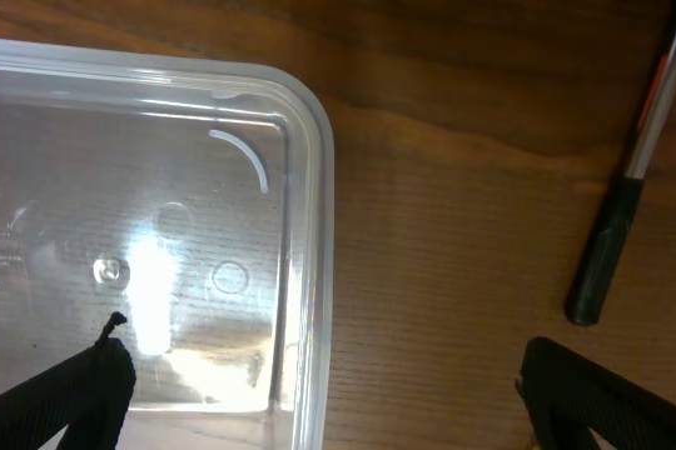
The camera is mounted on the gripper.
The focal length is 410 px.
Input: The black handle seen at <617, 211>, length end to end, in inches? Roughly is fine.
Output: Roughly 3 in.
